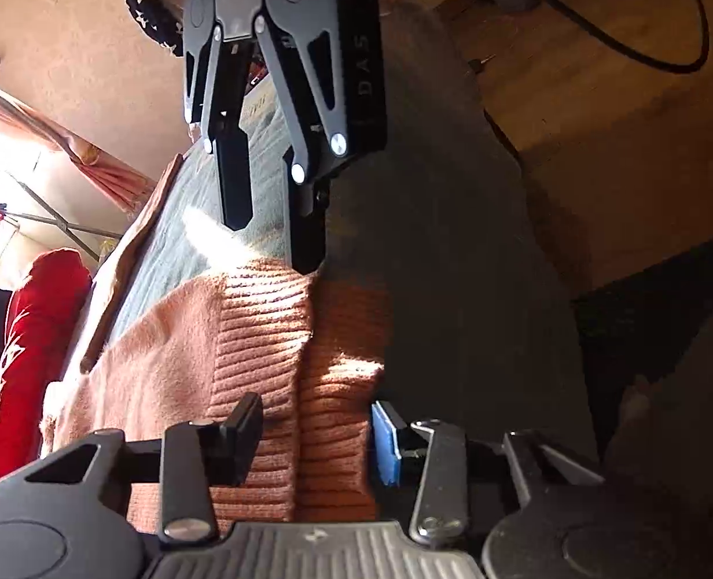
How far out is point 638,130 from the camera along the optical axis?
26.85 inches

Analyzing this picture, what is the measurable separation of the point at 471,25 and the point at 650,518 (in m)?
1.651

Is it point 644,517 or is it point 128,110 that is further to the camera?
point 128,110

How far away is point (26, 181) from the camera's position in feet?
6.225

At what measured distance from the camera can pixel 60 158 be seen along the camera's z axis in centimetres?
180.1

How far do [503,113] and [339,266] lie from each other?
995 millimetres

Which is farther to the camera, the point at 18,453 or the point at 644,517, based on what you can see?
the point at 18,453

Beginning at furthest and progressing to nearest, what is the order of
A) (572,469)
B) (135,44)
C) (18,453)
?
1. (135,44)
2. (18,453)
3. (572,469)

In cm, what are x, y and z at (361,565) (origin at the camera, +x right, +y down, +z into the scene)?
(0.2, 3.8, 5.1)

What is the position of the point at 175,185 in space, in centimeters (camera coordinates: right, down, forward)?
(-25.7, -15.1, 56.7)

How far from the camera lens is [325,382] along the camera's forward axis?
155 mm

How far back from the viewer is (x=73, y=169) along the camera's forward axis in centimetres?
187.3

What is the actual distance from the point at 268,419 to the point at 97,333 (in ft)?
1.281

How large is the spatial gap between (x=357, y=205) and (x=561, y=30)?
118.4 cm

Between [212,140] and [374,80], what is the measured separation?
0.109m

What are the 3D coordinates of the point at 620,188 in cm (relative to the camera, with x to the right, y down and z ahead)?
(49.1, -18.7, 67.6)

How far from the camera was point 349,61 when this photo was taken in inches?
4.75

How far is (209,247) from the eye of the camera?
30.2 centimetres

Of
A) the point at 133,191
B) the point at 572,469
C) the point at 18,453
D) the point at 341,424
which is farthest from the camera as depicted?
the point at 133,191

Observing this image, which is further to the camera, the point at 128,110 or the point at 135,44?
the point at 128,110

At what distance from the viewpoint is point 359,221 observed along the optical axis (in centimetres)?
20.7

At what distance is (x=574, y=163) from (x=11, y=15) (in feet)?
6.851

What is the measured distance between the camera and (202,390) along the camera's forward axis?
18.9 centimetres
